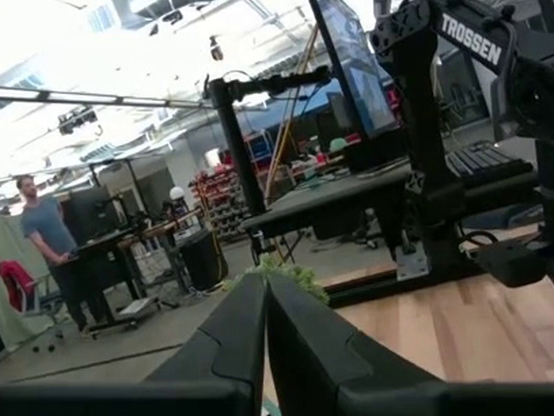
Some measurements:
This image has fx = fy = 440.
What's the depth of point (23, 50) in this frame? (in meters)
Approx. 3.747 meters.
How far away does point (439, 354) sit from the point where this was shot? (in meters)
Approx. 0.533 meters.
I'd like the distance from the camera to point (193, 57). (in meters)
Approx. 4.654 meters.
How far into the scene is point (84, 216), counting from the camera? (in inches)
Approx. 153.8 inches.
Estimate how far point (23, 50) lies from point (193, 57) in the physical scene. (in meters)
Approx. 1.675 meters.
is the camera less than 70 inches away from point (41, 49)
Nope.
